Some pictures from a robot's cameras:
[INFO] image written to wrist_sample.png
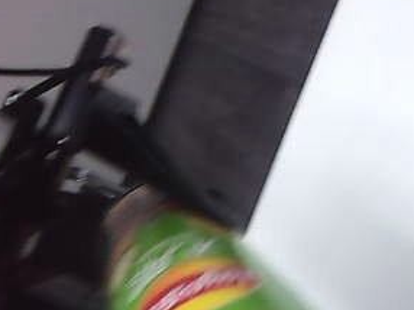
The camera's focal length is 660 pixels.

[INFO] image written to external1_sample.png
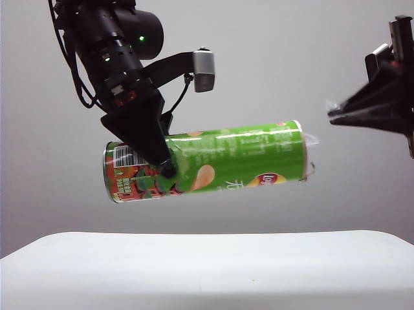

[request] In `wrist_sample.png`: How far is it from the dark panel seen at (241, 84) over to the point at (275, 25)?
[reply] 0.31 meters
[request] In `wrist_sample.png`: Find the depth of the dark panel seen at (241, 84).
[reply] 2.80 meters
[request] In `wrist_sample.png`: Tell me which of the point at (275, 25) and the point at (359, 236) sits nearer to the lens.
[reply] The point at (359, 236)
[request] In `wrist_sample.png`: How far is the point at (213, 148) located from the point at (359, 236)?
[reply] 2.41 meters
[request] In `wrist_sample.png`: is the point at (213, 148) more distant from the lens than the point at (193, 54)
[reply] No
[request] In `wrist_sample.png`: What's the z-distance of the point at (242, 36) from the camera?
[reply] 2.93 meters
